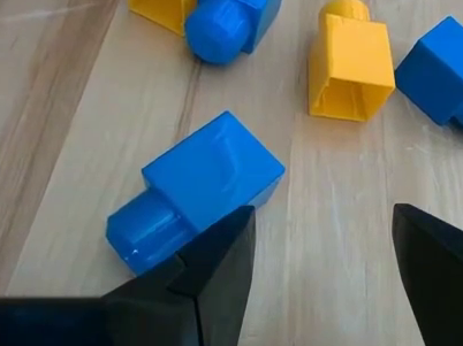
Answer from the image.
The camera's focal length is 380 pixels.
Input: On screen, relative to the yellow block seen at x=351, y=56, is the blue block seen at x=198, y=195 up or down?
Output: down
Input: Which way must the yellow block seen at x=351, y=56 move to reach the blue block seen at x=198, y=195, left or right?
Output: left
